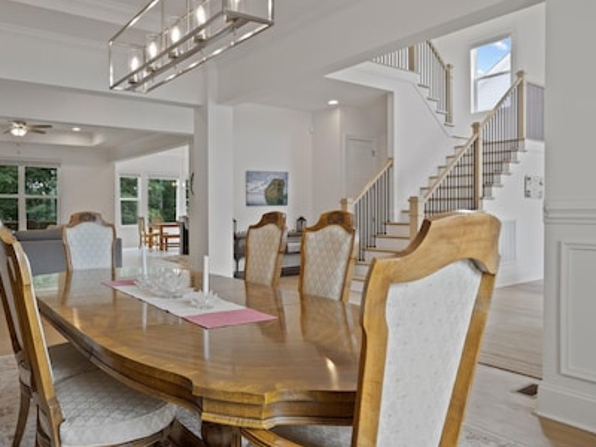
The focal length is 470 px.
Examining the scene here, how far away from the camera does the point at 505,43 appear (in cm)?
906

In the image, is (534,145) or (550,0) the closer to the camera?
(550,0)

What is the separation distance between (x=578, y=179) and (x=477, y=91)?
24.0ft

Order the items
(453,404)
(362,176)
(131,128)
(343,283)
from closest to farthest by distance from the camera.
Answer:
1. (453,404)
2. (343,283)
3. (131,128)
4. (362,176)

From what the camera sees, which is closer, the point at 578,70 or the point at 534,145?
the point at 578,70

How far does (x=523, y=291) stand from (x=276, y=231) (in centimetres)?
485

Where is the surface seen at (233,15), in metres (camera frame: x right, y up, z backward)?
(-0.25, 0.79, -1.76)

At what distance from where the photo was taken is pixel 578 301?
263cm

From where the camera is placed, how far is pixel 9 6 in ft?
11.2

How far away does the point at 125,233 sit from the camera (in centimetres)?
1136

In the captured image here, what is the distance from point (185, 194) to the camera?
12.3 metres

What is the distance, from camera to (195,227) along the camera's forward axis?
5.50m

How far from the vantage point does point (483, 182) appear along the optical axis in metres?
7.37

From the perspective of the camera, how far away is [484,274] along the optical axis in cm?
111

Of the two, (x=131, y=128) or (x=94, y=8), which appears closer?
(x=94, y=8)

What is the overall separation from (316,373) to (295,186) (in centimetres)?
814

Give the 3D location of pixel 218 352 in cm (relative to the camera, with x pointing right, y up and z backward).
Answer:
(-24, -38, -137)

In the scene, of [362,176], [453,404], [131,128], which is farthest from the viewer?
[362,176]

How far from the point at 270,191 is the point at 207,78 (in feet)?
12.8

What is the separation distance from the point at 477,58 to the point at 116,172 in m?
8.07

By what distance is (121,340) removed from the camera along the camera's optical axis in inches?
56.5

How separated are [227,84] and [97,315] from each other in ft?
12.7

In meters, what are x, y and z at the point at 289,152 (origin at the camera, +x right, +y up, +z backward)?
(-0.20, 1.38, -9.20)
